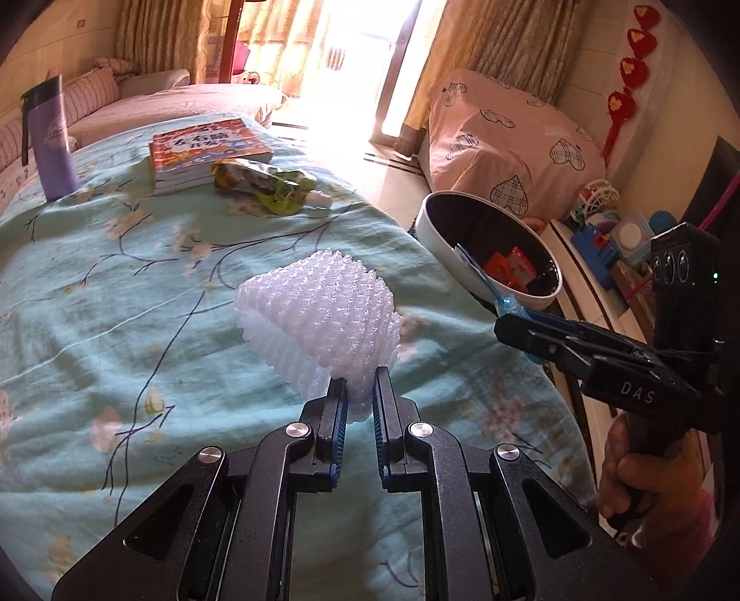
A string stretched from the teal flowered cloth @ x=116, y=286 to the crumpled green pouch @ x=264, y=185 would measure 7.3 in.
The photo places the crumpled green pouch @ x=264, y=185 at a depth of 11.1 in.
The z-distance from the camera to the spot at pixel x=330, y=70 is 96.4 in.
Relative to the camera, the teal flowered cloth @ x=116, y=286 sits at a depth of 7.0 in.
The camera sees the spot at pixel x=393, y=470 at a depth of 2.6 in.
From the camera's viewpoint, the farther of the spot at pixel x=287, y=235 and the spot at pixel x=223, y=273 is the spot at pixel x=287, y=235.
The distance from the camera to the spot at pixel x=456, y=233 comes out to 15.6 in.
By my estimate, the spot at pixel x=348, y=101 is 101.7 in from the camera.
